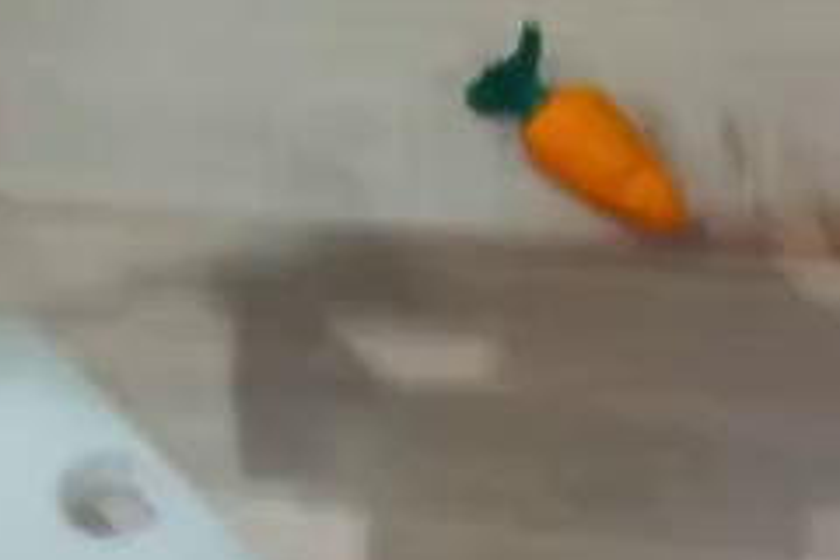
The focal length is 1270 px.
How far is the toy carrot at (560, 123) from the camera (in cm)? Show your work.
Actual size: about 8.0 cm
Opposite edges: (497, 60), (670, 233)
Size in the image = sqrt((670 - 497)^2 + (233 - 60)^2) = 245 px
Depth = focal length * actual size / size in the image = 1270 * 8.0 / 245 = 41.5 cm
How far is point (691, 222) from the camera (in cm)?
40.8
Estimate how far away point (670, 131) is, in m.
0.416
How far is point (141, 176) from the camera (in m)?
0.436
